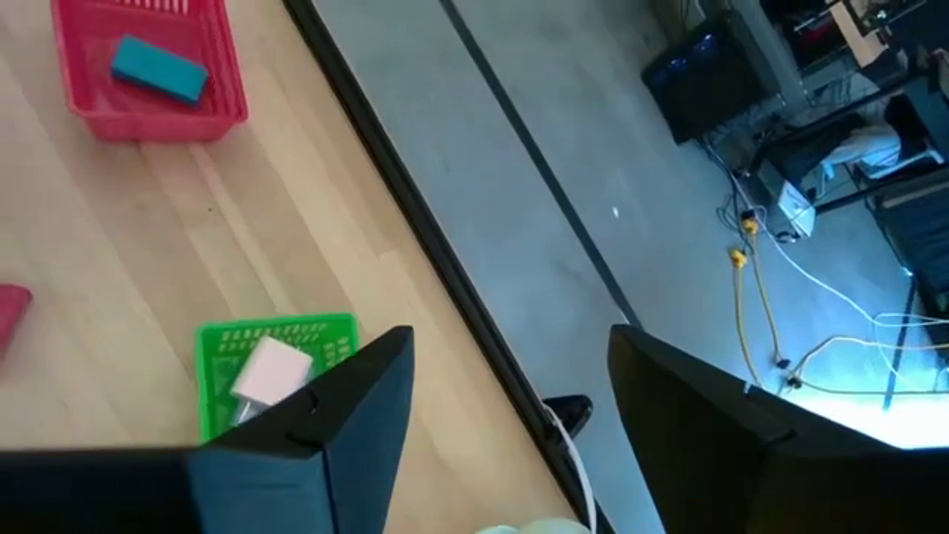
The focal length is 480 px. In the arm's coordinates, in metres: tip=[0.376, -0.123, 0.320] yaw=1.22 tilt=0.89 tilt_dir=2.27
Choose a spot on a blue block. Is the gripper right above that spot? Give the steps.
Blue block: pixel (146, 66)
Going straight down, the gripper lands at: (259, 424)
Gap right in the picture: about -0.135 m
Gap up in the picture: about 0.272 m
Picture right, in the arm's axes = (cos(yaw), sin(yaw)) = (cos(1.22), sin(1.22)) = (0.344, 0.939)
Picture up, in the arm's axes = (-sin(yaw), cos(yaw)) = (-0.939, 0.344)
Move = gap right * picture right + gap up * picture up = -0.135 * (0.344, 0.939) + 0.272 * (-0.939, 0.344) = (-0.302, -0.033) m
New position = tip + move = (0.376, -0.123) + (-0.302, -0.033) = (0.074, -0.156) m
Length of the move = sqrt((-0.302)^2 + (-0.033)^2) = 0.304 m
Lined up (within 0.02 m)? 0.304 >= 0.02, so no
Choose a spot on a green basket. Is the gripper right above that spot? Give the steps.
Green basket: pixel (321, 334)
Going straight down, the gripper lands at: (259, 424)
Gap right in the picture: about 0.030 m
Gap up in the picture: about 0.067 m
Picture right, in the arm's axes = (cos(yaw), sin(yaw)) = (cos(1.22), sin(1.22)) = (0.344, 0.939)
Picture up, in the arm's axes = (-sin(yaw), cos(yaw)) = (-0.939, 0.344)
Move = gap right * picture right + gap up * picture up = 0.030 * (0.344, 0.939) + 0.067 * (-0.939, 0.344) = (-0.053, 0.051) m
New position = tip + move = (0.376, -0.123) + (-0.053, 0.051) = (0.323, -0.072) m
Length of the move = sqrt((-0.053)^2 + 0.051^2) = 0.074 m
Lined up (within 0.02 m)? 0.074 >= 0.02, so no
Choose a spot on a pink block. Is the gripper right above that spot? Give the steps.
Pink block: pixel (275, 373)
Going straight down, the gripper lands at: (259, 424)
Gap right in the picture: about -0.004 m
Gap up in the picture: about 0.032 m
Picture right, in the arm's axes = (cos(yaw), sin(yaw)) = (cos(1.22), sin(1.22)) = (0.344, 0.939)
Picture up, in the arm's axes = (-sin(yaw), cos(yaw)) = (-0.939, 0.344)
Move = gap right * picture right + gap up * picture up = -0.004 * (0.344, 0.939) + 0.032 * (-0.939, 0.344) = (-0.031, 0.007) m
New position = tip + move = (0.376, -0.123) + (-0.031, 0.007) = (0.345, -0.116) m
Length of the move = sqrt((-0.031)^2 + 0.007^2) = 0.032 m
Lined up (within 0.02 m)? 0.032 >= 0.02, so no
